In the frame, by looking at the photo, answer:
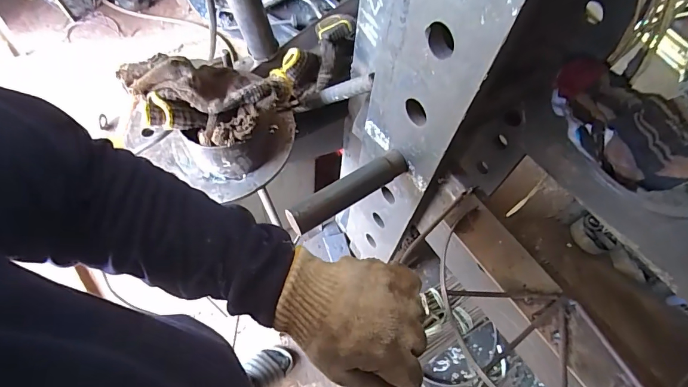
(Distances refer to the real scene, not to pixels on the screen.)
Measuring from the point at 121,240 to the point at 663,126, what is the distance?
0.593 metres

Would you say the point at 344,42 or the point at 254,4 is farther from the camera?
the point at 344,42

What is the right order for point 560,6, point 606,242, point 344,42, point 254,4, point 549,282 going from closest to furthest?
point 549,282, point 560,6, point 254,4, point 344,42, point 606,242

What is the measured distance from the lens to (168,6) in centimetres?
197.4

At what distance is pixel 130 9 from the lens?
1961 mm

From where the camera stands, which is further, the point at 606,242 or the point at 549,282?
the point at 606,242

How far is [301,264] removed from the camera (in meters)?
0.323

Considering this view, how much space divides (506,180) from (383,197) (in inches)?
13.73

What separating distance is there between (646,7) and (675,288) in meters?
0.400

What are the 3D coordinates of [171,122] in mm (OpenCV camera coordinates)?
(-211, -86, 484)

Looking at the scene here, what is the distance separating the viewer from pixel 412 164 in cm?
48.0

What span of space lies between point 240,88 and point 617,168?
18.51 inches

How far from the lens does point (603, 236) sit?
1.388 meters

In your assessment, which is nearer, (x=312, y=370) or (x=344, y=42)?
(x=344, y=42)

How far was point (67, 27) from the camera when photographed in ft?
6.129

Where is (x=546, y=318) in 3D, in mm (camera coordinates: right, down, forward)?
(191, 117, 373)

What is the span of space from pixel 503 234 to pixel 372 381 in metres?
0.203

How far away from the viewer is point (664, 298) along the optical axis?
1345mm

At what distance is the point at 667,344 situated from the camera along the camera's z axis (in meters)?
1.326

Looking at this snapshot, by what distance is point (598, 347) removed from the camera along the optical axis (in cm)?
36.4

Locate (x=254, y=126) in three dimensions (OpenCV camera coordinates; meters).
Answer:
(-0.111, -0.083, 0.491)

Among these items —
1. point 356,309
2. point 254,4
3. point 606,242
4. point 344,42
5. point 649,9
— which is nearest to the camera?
point 356,309

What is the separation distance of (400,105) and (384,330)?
0.246 m
